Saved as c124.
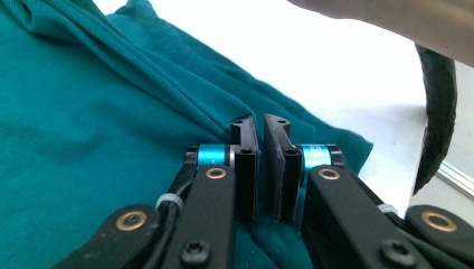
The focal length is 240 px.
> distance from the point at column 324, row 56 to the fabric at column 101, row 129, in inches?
I'd say 7.8 inches.
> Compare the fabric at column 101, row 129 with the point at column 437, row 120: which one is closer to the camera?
The fabric at column 101, row 129, I think.
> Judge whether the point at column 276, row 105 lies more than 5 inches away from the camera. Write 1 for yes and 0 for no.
1
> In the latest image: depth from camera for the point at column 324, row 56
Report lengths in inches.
9.0 inches or so.
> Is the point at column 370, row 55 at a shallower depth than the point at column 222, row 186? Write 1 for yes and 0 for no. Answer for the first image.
0
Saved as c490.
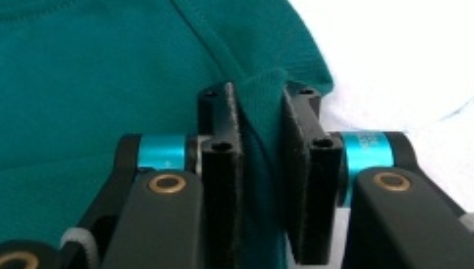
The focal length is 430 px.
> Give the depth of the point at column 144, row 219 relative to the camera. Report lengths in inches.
Roughly 2.6 inches.
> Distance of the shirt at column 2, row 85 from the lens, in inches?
Roughly 4.4 inches from the viewpoint.
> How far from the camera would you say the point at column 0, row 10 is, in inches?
The camera is 4.8 inches from the point at column 0, row 10.
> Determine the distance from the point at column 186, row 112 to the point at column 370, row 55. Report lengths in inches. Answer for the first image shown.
Straight line: 8.0 inches.
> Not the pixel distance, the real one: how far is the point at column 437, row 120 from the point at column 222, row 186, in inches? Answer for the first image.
Looks like 8.6 inches.
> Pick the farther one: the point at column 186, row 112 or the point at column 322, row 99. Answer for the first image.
The farther one is the point at column 322, row 99.
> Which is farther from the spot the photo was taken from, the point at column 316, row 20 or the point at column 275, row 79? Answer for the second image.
The point at column 316, row 20 lies farther out.
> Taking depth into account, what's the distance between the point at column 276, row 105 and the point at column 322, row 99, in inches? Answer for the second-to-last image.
Around 1.9 inches, point to point.
